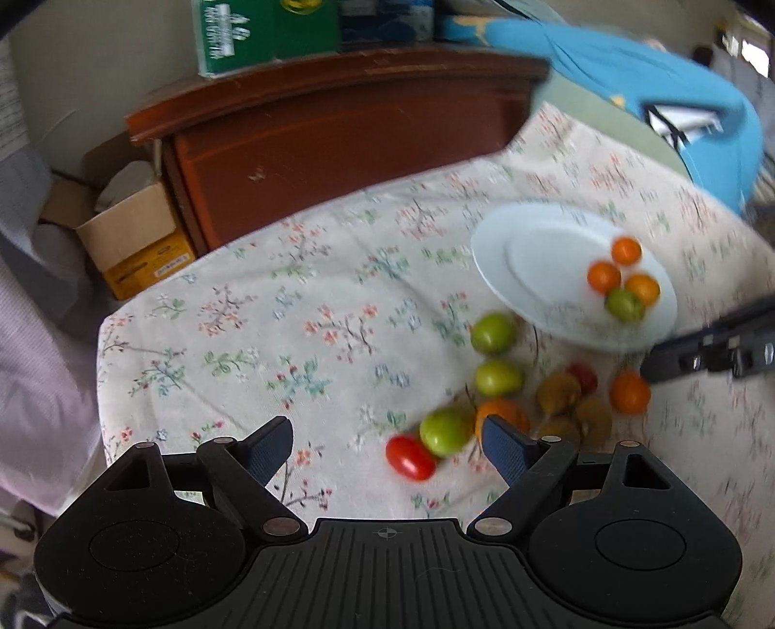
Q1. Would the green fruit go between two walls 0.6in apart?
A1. no

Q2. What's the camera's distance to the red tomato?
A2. 7.2in

